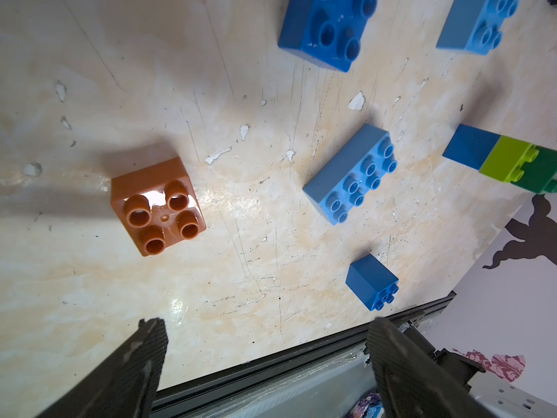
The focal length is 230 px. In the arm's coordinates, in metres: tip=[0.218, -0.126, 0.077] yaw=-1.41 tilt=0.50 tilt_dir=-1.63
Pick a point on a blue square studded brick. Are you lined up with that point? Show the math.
Blue square studded brick: pixel (323, 26)
Spot straight below the gripper: (213, 232)
Offset right in the picture ≈ 0.049 m
Offset up in the picture ≈ 0.097 m
Picture right, in the arm's axes = (cos(yaw), sin(yaw)) = (cos(-1.41), sin(-1.41)) = (0.160, -0.987)
Picture up, in the arm's axes = (-sin(yaw), cos(yaw)) = (0.987, 0.160)
Move = offset right · picture right + offset up · picture up = 0.049 · (0.160, -0.987) + 0.097 · (0.987, 0.160) = (0.104, -0.033) m
Goal = tip + move = (0.218, -0.126) + (0.104, -0.033) = (0.322, -0.159) m
Length of the move = √(0.104² + (-0.033)²) = 0.109 m
Lined up (within 0.02 m)? 0.109 ≥ 0.02, so no
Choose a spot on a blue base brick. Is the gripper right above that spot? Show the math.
Blue base brick: pixel (353, 171)
Spot straight below the gripper: (213, 232)
Offset right in the picture ≈ 0.091 m
Offset up in the picture ≈ 0.026 m
Picture right, in the arm's axes = (cos(yaw), sin(yaw)) = (cos(-1.41), sin(-1.41)) = (0.160, -0.987)
Picture up, in the arm's axes = (-sin(yaw), cos(yaw)) = (0.987, 0.160)
Move = offset right · picture right + offset up · picture up = 0.091 · (0.160, -0.987) + 0.026 · (0.987, 0.160) = (0.040, -0.086) m
Goal = tip + move = (0.218, -0.126) + (0.040, -0.086) = (0.258, -0.212) m
Length of the move = √(0.040² + (-0.086)²) = 0.095 m
Lined up (within 0.02 m)? 0.095 ≥ 0.02, so no
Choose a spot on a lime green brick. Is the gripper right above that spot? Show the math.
Lime green brick: pixel (513, 151)
Spot straight below the gripper: (213, 232)
Offset right in the picture ≈ 0.232 m
Offset up in the picture ≈ 0.023 m
Picture right, in the arm's axes = (cos(yaw), sin(yaw)) = (cos(-1.41), sin(-1.41)) = (0.160, -0.987)
Picture up, in the arm's axes = (-sin(yaw), cos(yaw)) = (0.987, 0.160)
Move = offset right · picture right + offset up · picture up = 0.232 · (0.160, -0.987) + 0.023 · (0.987, 0.160) = (0.060, -0.225) m
Goal = tip + move = (0.218, -0.126) + (0.060, -0.225) = (0.278, -0.351) m
Length of the move = √(0.060² + (-0.225)²) = 0.233 m
Lined up (within 0.02 m)? 0.233 ≥ 0.02, so no
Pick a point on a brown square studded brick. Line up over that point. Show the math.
Brown square studded brick: pixel (154, 199)
Spot straight below the gripper: (213, 232)
Offset right in the picture ≈ -0.027 m
Offset up in the picture ≈ 0.042 m
Picture right, in the arm's axes = (cos(yaw), sin(yaw)) = (cos(-1.41), sin(-1.41)) = (0.160, -0.987)
Picture up, in the arm's axes = (-sin(yaw), cos(yaw)) = (0.987, 0.160)
Move = offset right · picture right + offset up · picture up = -0.027 · (0.160, -0.987) + 0.042 · (0.987, 0.160) = (0.037, 0.033) m
Goal = tip + move = (0.218, -0.126) + (0.037, 0.033) = (0.255, -0.093) m
Length of the move = √(0.037² + 0.033²) = 0.050 m
Already lined up (within 0.02 m)? 0.050 ≥ 0.02, so no
